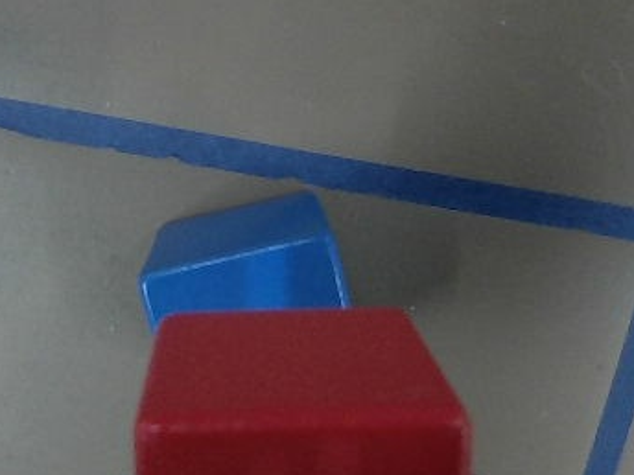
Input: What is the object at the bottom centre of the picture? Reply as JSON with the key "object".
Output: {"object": "red block"}
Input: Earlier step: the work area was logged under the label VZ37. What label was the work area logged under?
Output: The work area was logged under the label VZ37.
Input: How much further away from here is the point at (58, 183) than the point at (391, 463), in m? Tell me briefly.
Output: Approximately 0.119 meters.
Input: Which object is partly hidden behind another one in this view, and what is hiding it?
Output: The blue block, behind the red block
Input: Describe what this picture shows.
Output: A red block in the foreground partly covers a blue block on a grey surface marked with strips of blue tape.
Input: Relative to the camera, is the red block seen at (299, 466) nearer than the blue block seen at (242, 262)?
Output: Yes
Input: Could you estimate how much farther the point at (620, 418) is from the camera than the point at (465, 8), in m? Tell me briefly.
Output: 0.038 meters behind.
